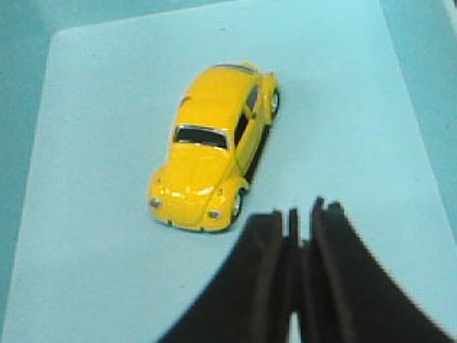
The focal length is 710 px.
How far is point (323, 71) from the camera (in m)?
0.426
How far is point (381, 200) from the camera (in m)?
0.361
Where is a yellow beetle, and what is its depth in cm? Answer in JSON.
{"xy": [227, 110], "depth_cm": 36.0}
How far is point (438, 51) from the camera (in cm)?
32.7
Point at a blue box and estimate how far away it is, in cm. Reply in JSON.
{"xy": [15, 274], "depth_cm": 35.7}
